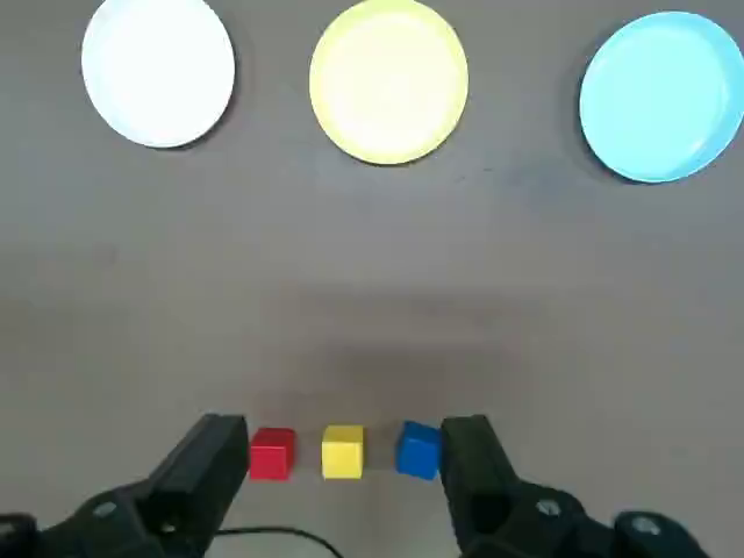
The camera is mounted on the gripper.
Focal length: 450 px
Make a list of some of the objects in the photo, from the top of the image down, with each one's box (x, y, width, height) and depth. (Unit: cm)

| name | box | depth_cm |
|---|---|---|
| yellow plate | [309, 0, 159, 165] | 53.0 |
| white plate | [81, 0, 154, 148] | 53.9 |
| light blue plate | [580, 12, 164, 171] | 52.1 |
| blue cube | [396, 421, 45, 59] | 55.7 |
| yellow cube | [322, 425, 42, 54] | 55.9 |
| red cube | [250, 428, 46, 53] | 56.3 |

